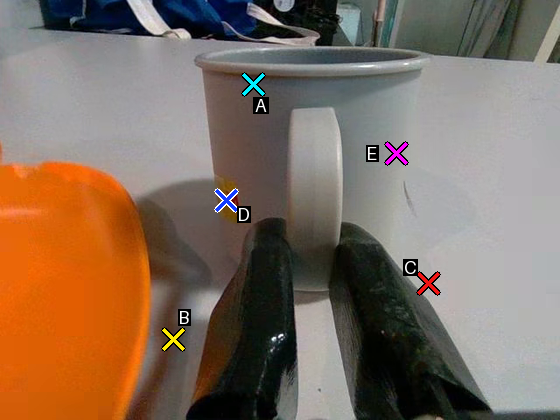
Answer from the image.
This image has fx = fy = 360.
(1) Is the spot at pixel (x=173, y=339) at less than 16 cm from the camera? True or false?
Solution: true
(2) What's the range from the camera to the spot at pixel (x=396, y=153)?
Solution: 12.4 cm
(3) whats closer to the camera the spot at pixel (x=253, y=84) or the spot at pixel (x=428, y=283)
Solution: the spot at pixel (x=253, y=84)
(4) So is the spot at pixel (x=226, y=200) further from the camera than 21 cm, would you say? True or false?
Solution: false
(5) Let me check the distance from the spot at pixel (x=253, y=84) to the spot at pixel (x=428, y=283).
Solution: 10.7 cm
